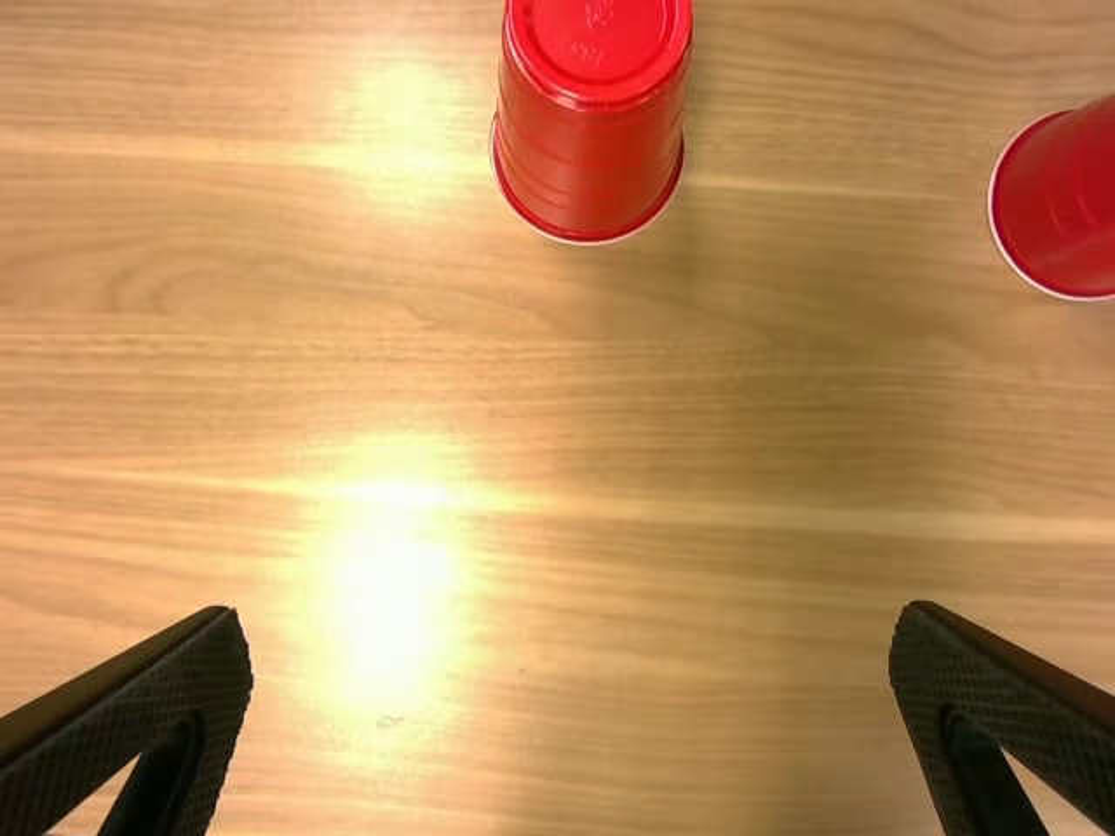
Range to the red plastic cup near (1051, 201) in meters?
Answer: 0.304 meters
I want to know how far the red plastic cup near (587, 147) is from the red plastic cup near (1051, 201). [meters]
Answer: 0.219 meters
